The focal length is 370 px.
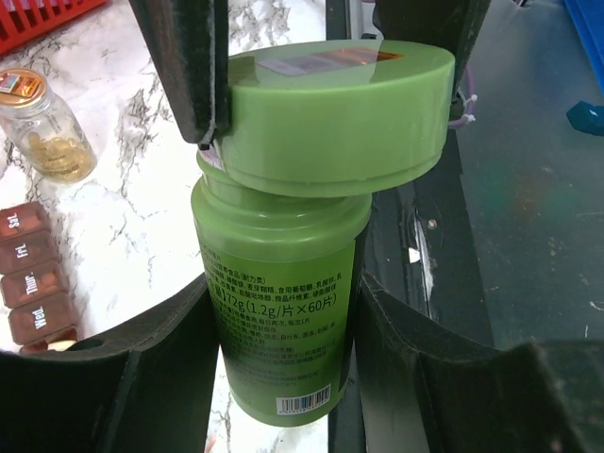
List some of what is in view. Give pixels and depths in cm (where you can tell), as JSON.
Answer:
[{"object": "small clear glass jar", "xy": [43, 127]}, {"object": "wide green screw lid", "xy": [341, 113], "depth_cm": 5.6}, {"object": "green plastic pill bottle", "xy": [283, 321], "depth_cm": 9.9}, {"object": "reddish-brown plastic pill-organiser strip", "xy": [34, 283], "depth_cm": 27.7}]

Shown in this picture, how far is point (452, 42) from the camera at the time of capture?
0.249 ft

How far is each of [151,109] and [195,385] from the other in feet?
1.182

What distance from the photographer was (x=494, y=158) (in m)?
0.447

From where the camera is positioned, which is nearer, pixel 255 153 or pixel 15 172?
pixel 255 153

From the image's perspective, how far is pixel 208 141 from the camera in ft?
0.216

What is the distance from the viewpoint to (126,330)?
0.086 metres

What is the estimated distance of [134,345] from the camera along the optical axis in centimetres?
7.5

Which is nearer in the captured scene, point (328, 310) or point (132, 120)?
point (328, 310)

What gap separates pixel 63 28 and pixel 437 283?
0.499 m

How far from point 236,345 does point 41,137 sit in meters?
0.275

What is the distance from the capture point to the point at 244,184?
0.232 feet

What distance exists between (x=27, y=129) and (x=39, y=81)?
37mm

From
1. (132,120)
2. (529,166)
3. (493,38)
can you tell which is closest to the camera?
(132,120)

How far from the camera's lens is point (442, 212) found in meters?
0.399

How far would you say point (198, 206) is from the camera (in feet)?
0.297

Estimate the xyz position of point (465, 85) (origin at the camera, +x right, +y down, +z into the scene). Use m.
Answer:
(0.218, -0.197, 0.497)

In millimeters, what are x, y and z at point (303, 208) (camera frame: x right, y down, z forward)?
(0, -5, 81)
